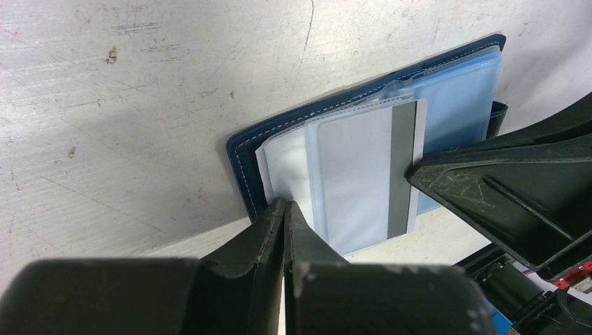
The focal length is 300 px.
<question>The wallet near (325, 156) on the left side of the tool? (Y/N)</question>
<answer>N</answer>
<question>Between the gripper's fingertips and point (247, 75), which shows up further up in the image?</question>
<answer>In the image, point (247, 75) appears further up.</answer>
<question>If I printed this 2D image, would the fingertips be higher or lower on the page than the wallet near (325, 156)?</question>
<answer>The fingertips are lower in the 2D image.</answer>
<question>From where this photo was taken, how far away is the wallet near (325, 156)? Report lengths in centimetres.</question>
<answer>Along the camera's viewing axis, the wallet near (325, 156) is 14.0 cm out.</answer>
